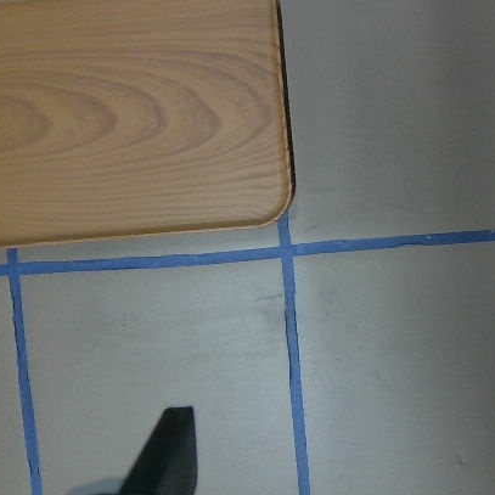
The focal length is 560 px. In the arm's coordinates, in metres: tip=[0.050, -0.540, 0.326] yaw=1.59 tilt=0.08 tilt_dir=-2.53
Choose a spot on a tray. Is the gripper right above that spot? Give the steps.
Tray: at (103, 107)
Going straight down, the gripper lands at: (351, 266)
Offset right in the image ≈ -0.213 m
Offset up in the image ≈ 0.140 m
Image right, in the arm's axes = (cos(yaw), sin(yaw)) = (cos(1.59), sin(1.59)) = (-0.019, 1.000)
Image up, in the arm's axes = (-sin(yaw), cos(yaw)) = (-1.000, -0.019)
Move = offset right × image right + offset up × image up = -0.213 × (-0.019, 1.000) + 0.140 × (-1.000, -0.019) = (-0.136, -0.216) m
New position = tip + move = (0.050, -0.540) + (-0.136, -0.216) = (-0.086, -0.756) m
Length of the move = √((-0.136)² + (-0.216)²) = 0.255 m
Lined up (within 0.02 m)? 0.255 ≥ 0.02, so no
